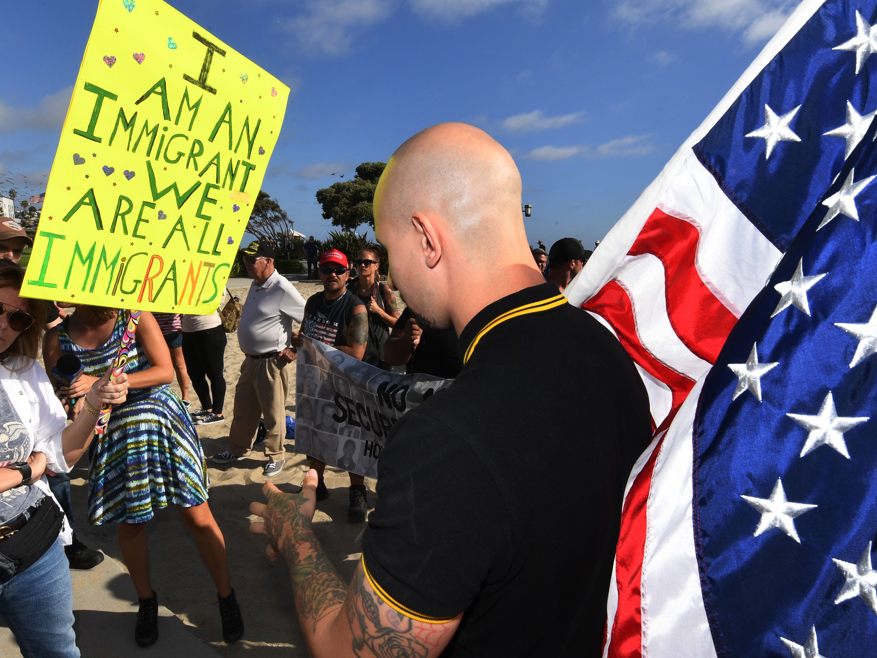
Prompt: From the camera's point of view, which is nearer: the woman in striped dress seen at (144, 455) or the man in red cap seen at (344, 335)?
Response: woman in striped dress

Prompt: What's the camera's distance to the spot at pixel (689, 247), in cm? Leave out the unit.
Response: 193

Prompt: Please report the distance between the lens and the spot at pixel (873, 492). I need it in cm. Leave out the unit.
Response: 131

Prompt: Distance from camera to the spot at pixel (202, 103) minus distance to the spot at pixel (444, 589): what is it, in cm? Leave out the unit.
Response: 84

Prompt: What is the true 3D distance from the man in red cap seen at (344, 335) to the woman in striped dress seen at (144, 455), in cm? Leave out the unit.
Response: 146

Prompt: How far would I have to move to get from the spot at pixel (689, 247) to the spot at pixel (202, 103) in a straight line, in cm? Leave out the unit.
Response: 147

